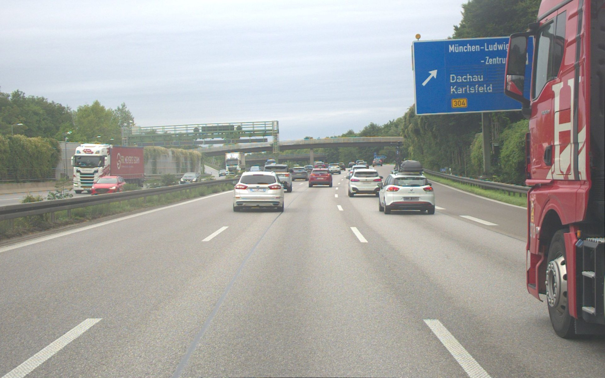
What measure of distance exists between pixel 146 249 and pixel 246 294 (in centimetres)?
779

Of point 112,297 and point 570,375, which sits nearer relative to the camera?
point 570,375

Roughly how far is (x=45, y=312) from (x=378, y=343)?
403cm

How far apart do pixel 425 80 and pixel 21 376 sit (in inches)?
2612

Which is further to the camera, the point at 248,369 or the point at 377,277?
the point at 377,277

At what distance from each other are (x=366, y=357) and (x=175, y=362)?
158cm

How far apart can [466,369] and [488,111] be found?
215 feet

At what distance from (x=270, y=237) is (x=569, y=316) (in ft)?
50.3

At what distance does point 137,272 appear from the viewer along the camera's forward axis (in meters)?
16.2

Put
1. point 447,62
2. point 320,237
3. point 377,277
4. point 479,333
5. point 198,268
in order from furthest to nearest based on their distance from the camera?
point 447,62 → point 320,237 → point 198,268 → point 377,277 → point 479,333

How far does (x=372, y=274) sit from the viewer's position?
52.6 feet

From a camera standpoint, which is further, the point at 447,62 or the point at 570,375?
the point at 447,62

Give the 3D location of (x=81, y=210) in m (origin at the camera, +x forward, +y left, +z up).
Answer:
(30.76, 6.25, -0.71)

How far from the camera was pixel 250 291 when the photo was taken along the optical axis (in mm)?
13579

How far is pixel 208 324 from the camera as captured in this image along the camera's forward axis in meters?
10.8

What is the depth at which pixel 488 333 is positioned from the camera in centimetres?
1040

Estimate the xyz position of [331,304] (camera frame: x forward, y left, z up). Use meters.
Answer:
(12.40, -0.36, -1.36)

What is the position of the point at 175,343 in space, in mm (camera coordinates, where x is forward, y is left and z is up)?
(9675, 1116, -1408)

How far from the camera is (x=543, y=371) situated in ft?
27.4

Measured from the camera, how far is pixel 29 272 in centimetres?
1637

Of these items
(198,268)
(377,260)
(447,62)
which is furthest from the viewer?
(447,62)

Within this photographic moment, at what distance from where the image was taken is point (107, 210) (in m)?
33.7

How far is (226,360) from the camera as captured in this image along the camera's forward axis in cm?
871
